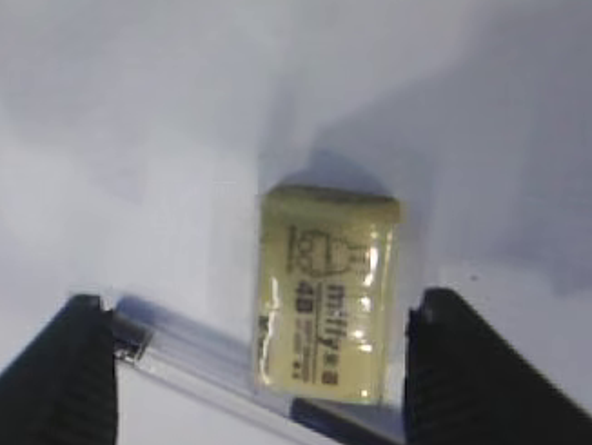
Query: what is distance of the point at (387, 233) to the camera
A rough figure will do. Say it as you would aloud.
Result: Fourteen centimetres
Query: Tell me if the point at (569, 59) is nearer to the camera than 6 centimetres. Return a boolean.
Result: False
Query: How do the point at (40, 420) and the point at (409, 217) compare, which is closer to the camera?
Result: The point at (40, 420)
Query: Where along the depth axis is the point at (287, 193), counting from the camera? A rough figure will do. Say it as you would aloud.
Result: Fifteen centimetres
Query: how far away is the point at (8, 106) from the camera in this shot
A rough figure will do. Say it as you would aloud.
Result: Sixteen centimetres
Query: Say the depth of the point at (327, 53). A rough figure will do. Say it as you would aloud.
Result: Fourteen centimetres
